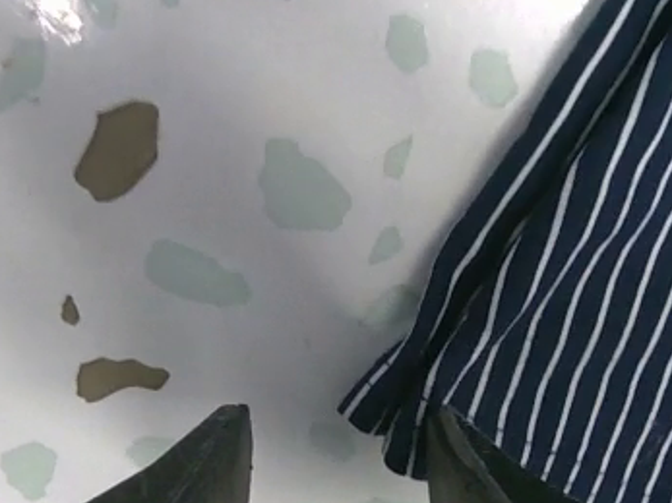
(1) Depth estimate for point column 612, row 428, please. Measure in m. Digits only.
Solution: 0.160
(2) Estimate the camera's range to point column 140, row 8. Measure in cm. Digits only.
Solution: 13.2
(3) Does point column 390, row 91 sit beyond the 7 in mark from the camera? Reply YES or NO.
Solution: NO
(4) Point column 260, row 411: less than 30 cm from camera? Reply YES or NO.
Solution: YES
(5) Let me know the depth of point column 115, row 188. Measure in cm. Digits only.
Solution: 14.2
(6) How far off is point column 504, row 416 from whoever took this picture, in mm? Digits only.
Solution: 158
